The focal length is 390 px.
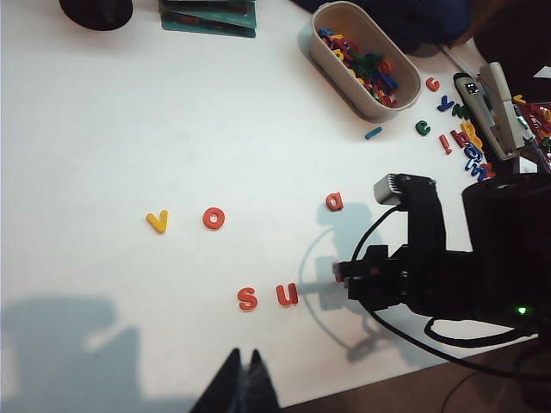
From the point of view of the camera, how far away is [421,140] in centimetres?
60.6

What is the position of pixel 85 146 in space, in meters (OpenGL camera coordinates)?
(-0.214, 0.066, -0.426)

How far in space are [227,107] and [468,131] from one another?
40.1 cm

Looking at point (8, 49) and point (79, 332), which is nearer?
point (79, 332)

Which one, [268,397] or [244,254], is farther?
[244,254]

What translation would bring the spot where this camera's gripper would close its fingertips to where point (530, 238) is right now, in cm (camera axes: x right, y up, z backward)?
(17.1, 1.8, -16.2)

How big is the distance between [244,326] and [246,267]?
0.210 ft

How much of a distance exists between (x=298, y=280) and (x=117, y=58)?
34.5cm

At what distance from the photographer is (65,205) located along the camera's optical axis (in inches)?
15.67

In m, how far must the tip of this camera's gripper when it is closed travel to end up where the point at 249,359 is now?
0.34

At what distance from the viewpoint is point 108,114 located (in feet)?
1.47

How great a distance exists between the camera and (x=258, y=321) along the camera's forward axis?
42.3cm

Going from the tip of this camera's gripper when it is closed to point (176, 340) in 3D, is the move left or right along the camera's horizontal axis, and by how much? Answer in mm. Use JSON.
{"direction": "left", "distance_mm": 96}

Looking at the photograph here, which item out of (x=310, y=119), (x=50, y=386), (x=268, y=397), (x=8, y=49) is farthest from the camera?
(x=310, y=119)

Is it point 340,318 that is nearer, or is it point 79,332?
point 79,332

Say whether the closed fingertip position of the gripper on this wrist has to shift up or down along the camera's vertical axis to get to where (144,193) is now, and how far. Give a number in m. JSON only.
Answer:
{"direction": "up", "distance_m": 0.054}

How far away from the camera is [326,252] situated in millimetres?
481

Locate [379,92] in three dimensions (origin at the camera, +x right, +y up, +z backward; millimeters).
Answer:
(145, 174, -592)

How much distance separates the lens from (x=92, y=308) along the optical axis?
37.4 cm

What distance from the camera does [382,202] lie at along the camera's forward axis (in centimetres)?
36.7

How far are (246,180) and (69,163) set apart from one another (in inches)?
7.55

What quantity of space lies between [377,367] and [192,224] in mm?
267

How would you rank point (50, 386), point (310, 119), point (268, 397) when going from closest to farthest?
point (268, 397), point (50, 386), point (310, 119)

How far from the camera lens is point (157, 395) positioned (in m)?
0.37

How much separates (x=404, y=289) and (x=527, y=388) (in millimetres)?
1365

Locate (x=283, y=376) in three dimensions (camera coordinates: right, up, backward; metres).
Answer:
(0.001, -0.177, -0.412)

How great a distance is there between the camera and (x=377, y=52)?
23.81 inches
